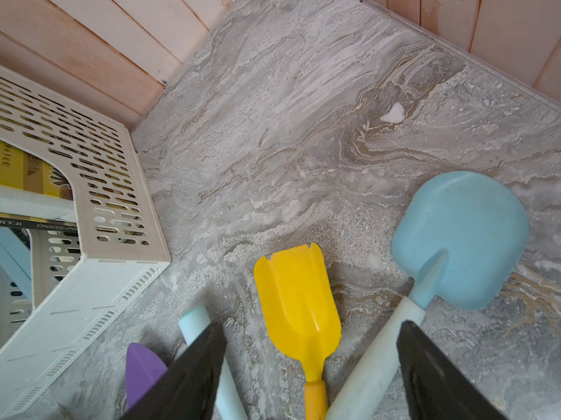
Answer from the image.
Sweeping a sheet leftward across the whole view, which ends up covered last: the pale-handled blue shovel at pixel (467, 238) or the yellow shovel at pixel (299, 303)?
The yellow shovel.
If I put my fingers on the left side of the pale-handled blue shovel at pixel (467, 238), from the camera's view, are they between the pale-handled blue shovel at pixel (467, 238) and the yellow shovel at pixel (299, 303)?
Yes.
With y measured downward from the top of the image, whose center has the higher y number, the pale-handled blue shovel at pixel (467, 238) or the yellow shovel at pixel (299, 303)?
The yellow shovel.
